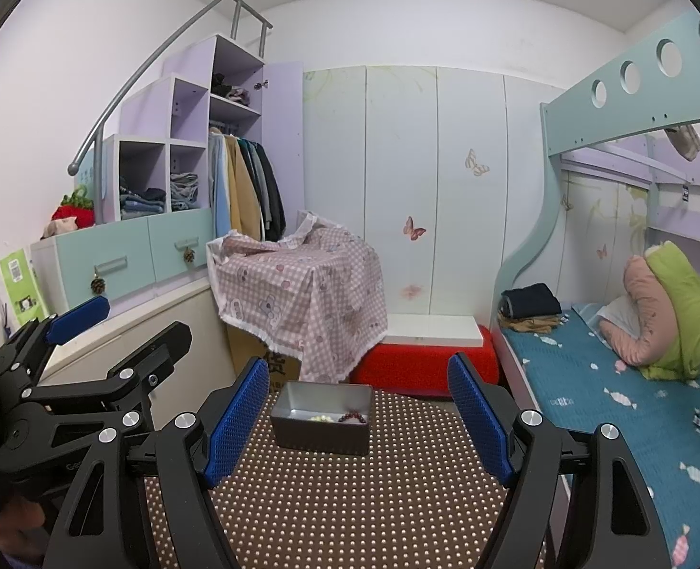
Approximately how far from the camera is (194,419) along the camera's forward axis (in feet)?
0.257

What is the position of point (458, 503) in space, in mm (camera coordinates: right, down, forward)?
(138, 281, 282)

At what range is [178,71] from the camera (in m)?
1.008

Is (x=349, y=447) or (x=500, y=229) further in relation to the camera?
(x=500, y=229)

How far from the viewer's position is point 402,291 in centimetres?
172.9

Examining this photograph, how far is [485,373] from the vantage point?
1.365 meters

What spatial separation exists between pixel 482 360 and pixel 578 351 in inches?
19.98

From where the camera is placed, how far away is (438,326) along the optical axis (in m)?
1.568

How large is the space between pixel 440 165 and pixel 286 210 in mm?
913

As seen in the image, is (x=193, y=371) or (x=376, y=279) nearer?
(x=193, y=371)

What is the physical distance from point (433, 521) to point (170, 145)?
4.369 ft

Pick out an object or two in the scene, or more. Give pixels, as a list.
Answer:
- blue sheet [621,398]
- red bracelet [351,415]
- pale bracelet [323,418]

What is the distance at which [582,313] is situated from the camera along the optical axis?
137.2 centimetres

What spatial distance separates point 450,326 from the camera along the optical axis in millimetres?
1548

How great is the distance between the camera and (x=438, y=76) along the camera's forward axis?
132.0 cm

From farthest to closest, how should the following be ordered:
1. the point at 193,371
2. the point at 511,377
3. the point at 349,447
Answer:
the point at 511,377, the point at 193,371, the point at 349,447

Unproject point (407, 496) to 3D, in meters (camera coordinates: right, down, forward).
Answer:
(0.074, 0.276, 0.308)

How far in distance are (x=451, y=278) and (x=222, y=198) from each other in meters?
1.285
